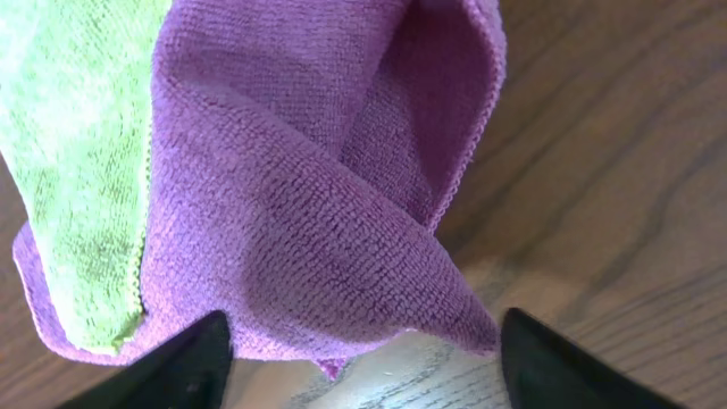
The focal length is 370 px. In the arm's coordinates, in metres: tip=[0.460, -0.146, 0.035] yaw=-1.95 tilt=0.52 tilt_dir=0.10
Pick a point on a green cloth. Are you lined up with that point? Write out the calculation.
Green cloth: at (76, 43)
Where the gripper would land: (359, 338)
Offset right in the picture ≈ -0.110 m
Offset up in the picture ≈ 0.093 m
Picture right, in the arm's axes = (cos(yaw), sin(yaw)) = (cos(-1.95), sin(-1.95)) = (-0.370, -0.929)
Picture up, in the arm's axes = (-sin(yaw), cos(yaw)) = (0.929, -0.370)
Move = offset right × picture right + offset up × picture up = -0.110 × (-0.370, -0.929) + 0.093 × (0.929, -0.370) = (0.127, 0.068) m
Target = tip + move = (0.460, -0.146) + (0.127, 0.068) = (0.587, -0.078) m
Length of the move = √(0.127² + 0.068²) = 0.144 m
Lined up (within 0.02 m)? 0.144 ≥ 0.02, so no
